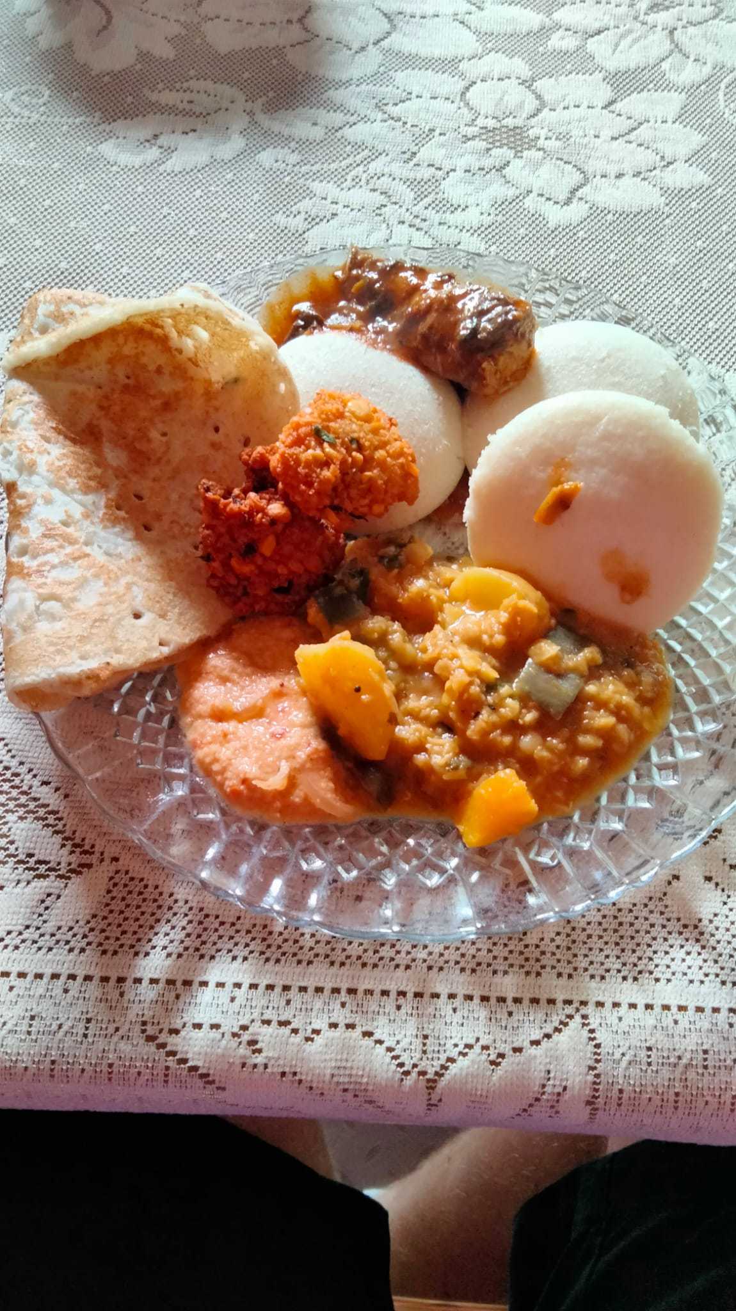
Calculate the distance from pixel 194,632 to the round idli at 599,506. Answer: 12.5 cm
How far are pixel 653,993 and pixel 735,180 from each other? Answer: Around 34.6 cm.
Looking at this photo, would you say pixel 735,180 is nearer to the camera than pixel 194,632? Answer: No
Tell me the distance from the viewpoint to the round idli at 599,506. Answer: About 34.4 cm from the camera.
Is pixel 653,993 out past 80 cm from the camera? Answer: No
